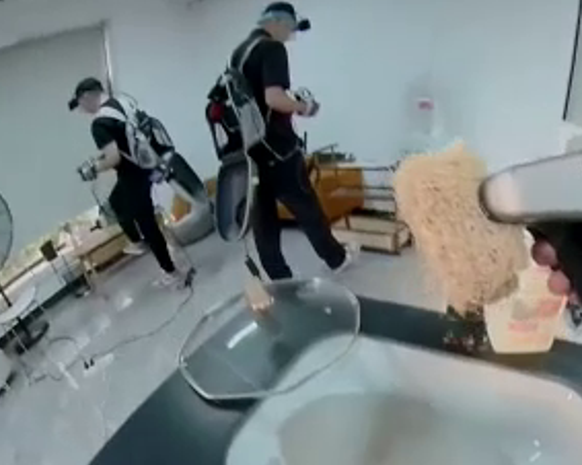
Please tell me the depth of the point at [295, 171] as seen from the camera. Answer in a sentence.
From where the picture was taken, the point at [295, 171] is about 1772 mm away.

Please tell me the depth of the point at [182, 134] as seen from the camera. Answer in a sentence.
From where the picture was taken, the point at [182, 134] is about 4055 mm away.

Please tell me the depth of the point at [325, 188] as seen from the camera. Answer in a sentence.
From where the picture was taken, the point at [325, 188] is about 2689 mm away.

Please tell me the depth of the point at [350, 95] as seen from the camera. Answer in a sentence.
From where the picture was taken, the point at [350, 95] is about 2857 mm away.

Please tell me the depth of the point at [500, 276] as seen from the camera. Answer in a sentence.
From where the picture was taken, the point at [500, 276] is about 120 mm away.

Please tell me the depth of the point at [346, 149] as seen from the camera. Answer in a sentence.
From where the picture was taken, the point at [346, 149] is about 3048 mm away.

